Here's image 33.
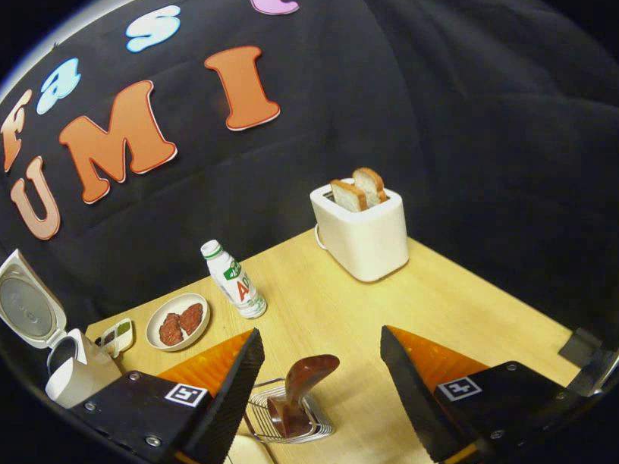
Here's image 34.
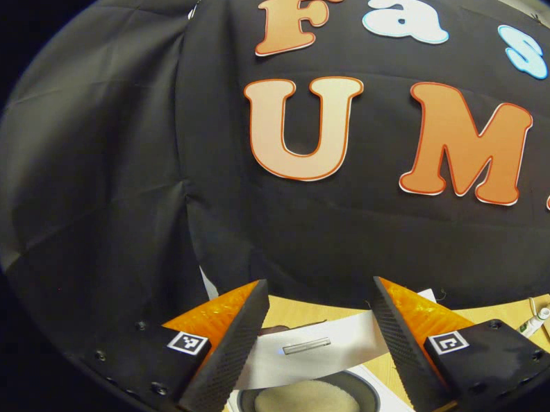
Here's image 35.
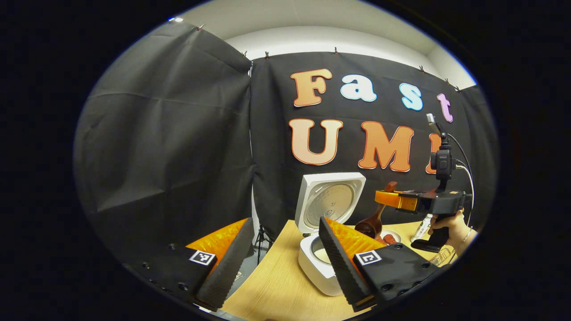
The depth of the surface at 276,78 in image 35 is 868mm.
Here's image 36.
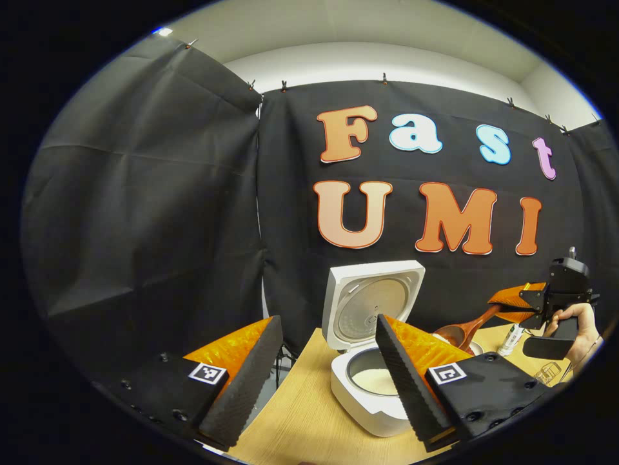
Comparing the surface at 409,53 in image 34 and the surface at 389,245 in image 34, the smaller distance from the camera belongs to the surface at 409,53 in image 34.
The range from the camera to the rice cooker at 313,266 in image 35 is 279mm.
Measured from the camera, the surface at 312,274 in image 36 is 906mm away.
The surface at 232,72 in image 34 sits 546mm from the camera.
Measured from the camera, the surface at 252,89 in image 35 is 922mm away.
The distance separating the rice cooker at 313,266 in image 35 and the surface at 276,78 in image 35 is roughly 1172mm.
